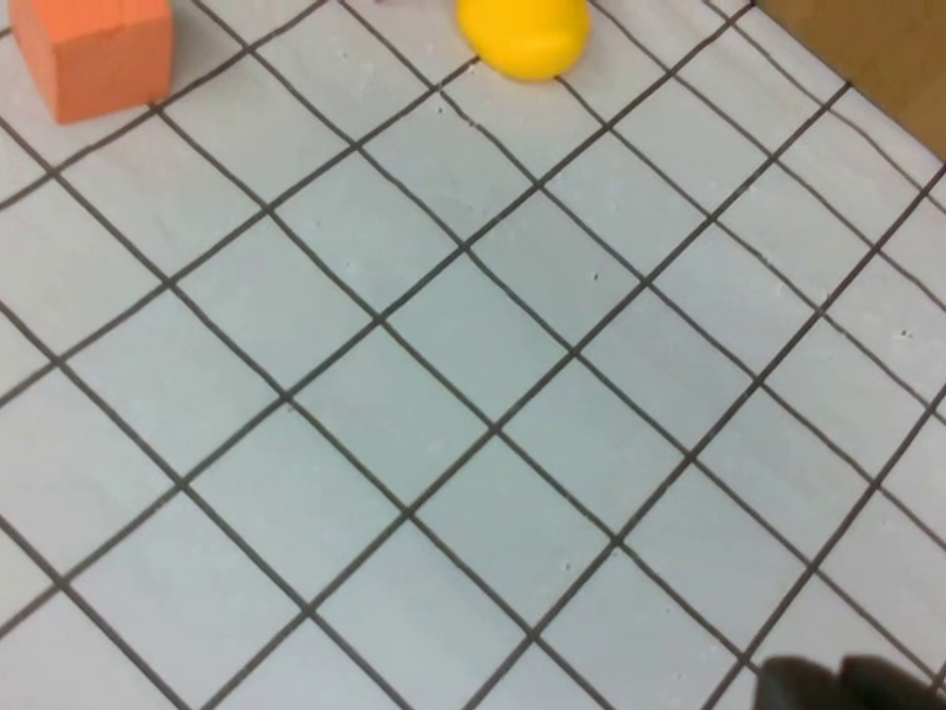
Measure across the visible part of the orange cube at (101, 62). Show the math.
Real size ≈ 4.3 cm
Endpoints: (25, 62), (171, 62)
Apparent size = 171 - 25 = 146 px
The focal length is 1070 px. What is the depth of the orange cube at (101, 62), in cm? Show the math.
Depth = focal length · real size / apparent size = 1070 · 4.3 / 146 = 31.5 cm
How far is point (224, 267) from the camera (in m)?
0.320
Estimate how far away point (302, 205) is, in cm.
33.5
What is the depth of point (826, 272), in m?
0.375
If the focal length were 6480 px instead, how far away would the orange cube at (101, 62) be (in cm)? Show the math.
Depth = focal length · real size / apparent size = 6480 · 4.3 / 146 = 190.8 cm
